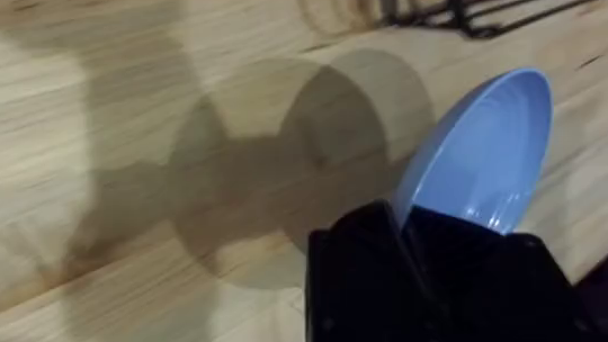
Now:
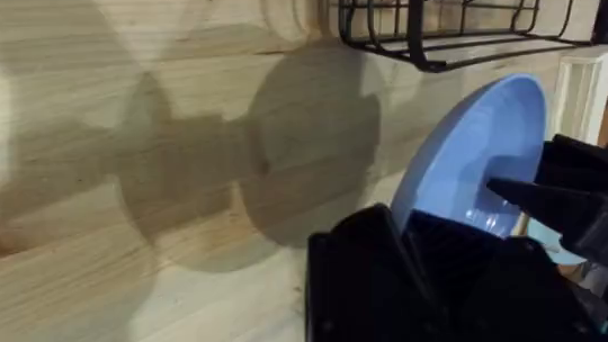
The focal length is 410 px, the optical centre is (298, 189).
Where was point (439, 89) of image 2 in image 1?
[504, 54]
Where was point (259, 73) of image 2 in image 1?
[303, 71]
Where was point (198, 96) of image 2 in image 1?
[247, 103]
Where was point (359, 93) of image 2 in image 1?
[409, 75]
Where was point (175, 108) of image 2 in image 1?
[225, 119]
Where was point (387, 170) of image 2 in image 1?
hidden
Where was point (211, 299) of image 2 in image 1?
[283, 294]
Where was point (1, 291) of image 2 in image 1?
[98, 299]
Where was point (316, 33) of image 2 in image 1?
[359, 19]
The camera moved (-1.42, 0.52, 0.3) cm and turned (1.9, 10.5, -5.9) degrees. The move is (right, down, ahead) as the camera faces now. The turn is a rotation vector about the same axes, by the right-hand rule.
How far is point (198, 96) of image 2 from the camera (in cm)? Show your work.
Match in image 1: (247, 103)
Lens distortion: small
Without the rotation = (247, 103) rotated by (-1.9, -10.5, 5.9) degrees = (178, 105)
Disparity in x = 178 - 198 = -20 px
Pixels from centre = 178 - 298 = -120 px
Depth = (focal length * move right - pixels from centre * move ahead) / disparity = (410 * (-1.42) - (-120) * 0.3) / (-20) = (-582.2 - (-36)) / (-20) = -546.2 / (-20) = 27.3 cm
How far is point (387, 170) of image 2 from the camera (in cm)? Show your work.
Match in image 1: hidden, so can't triangulate
Estimated depth: about 43.3 cm
